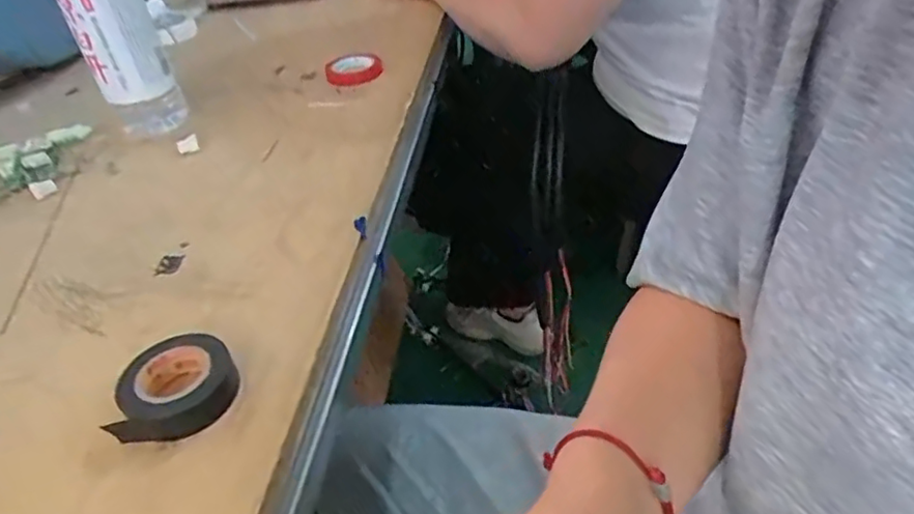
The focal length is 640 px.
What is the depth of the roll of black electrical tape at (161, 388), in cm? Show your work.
Endpoints: (100, 427), (234, 364)
True span ≈ 7.5 cm
Span in pixels = sqrt((234 - 100)^2 + (427 - 364)^2) = 148 px
Depth = focal length * true span / span in pixels = 640 * 7.5 / 148 = 32.4 cm
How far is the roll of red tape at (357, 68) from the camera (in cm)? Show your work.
Endpoints: (325, 74), (383, 65)
True span ≈ 5.8 cm
Span in pixels = sqrt((383 - 325)^2 + (74 - 65)^2) = 59 px
Depth = focal length * true span / span in pixels = 640 * 5.8 / 59 = 62.9 cm
